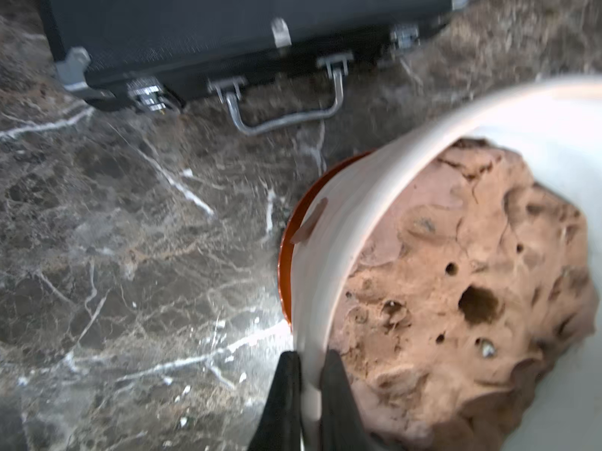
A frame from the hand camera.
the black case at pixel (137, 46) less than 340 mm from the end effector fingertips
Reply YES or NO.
YES
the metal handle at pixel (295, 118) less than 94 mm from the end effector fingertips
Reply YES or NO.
NO
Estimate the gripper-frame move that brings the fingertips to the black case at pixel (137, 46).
117 mm left, then 109 mm up, then 140 mm forward
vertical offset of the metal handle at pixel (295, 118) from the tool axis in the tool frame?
59 mm up
